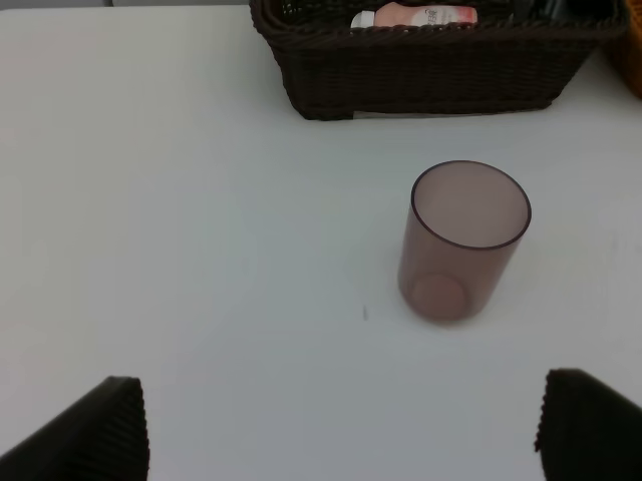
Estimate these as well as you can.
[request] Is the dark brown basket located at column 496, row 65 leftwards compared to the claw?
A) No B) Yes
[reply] A) No
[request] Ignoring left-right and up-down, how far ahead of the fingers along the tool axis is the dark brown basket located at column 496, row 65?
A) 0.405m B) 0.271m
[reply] A) 0.405m
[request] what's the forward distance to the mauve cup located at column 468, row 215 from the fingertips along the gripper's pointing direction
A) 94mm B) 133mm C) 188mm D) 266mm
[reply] D) 266mm
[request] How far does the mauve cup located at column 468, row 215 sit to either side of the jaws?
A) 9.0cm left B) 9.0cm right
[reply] B) 9.0cm right
